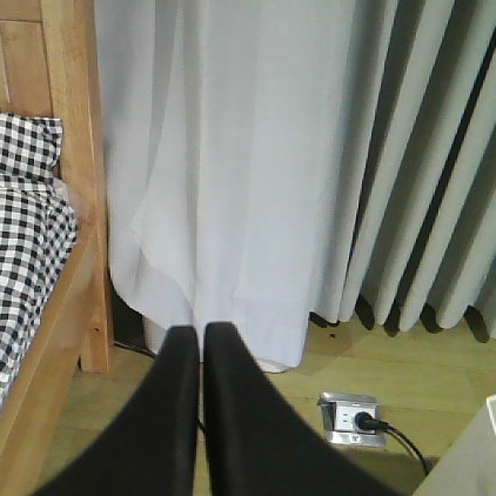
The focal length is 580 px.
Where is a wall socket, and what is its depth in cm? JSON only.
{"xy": [339, 407], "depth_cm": 119.8}
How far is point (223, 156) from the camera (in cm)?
101.1
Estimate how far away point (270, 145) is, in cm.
102.1
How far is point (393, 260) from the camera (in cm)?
129.7
